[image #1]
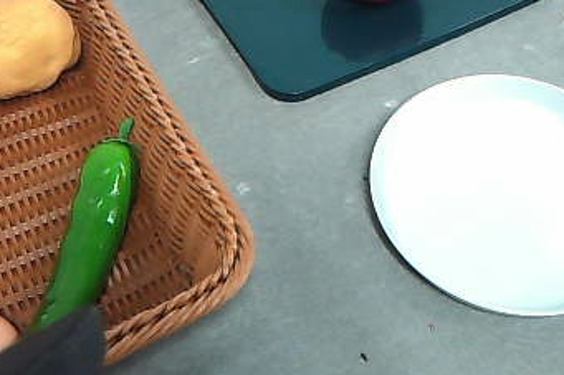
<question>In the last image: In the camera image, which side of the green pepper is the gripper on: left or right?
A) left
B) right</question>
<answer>B)</answer>
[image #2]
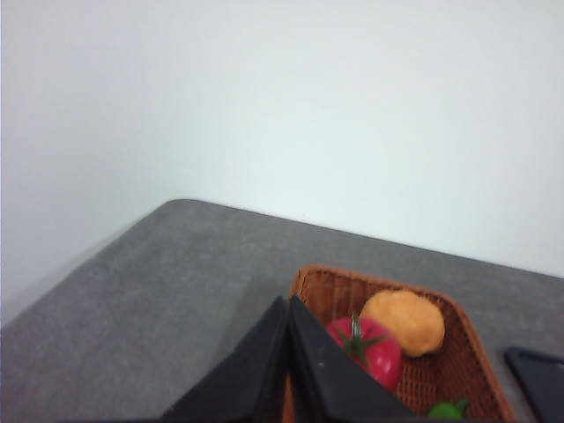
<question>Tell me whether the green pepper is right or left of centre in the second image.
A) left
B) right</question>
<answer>B)</answer>
